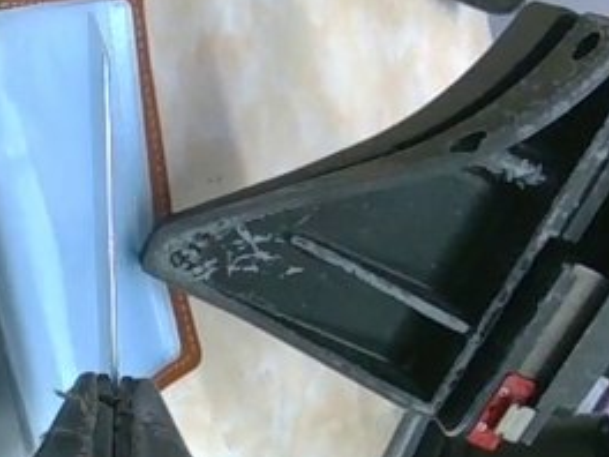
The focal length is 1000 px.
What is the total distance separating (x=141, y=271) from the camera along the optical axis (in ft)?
0.811

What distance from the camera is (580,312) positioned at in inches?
9.51

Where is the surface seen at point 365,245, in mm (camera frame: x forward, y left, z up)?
(251, -14, -4)

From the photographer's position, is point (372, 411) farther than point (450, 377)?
Yes

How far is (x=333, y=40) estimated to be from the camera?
0.394 m

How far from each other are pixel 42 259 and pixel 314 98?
0.185 meters

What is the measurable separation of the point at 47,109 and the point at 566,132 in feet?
0.388

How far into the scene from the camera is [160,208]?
259mm

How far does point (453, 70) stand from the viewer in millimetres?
530

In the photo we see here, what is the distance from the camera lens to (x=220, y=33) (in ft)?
1.032

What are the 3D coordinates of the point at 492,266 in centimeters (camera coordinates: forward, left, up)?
(25.0, -4.3, -0.9)

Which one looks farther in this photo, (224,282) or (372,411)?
(372,411)

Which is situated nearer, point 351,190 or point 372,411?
point 351,190

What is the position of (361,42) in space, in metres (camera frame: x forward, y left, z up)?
(0.420, -0.021, 0.075)

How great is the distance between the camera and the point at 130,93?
0.245 meters

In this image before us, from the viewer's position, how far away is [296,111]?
0.358 m

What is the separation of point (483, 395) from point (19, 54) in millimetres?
132

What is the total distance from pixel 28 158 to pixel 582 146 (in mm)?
124

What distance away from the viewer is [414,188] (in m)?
0.248

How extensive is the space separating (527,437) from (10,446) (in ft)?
0.400
